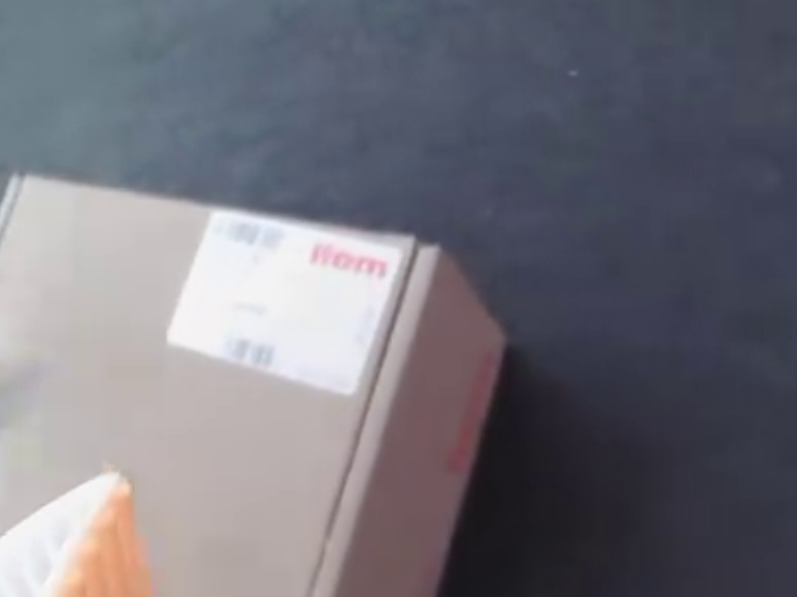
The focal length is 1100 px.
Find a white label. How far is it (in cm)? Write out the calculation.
Location: (285, 299)
Endpoints: (265, 372), (309, 224)
Size in the image = √((309 − 265)² + (372 − 224)²) = 154 px
Physical size ≈ 4.7 cm
Distance = focal length × physical size ÷ size in the image = 1100 × 4.7 ÷ 154 = 33.6 cm
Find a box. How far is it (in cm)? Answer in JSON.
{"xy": [218, 416], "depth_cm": 30.8}
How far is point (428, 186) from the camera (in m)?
0.423
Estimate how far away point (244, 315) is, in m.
0.317
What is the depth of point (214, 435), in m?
0.306
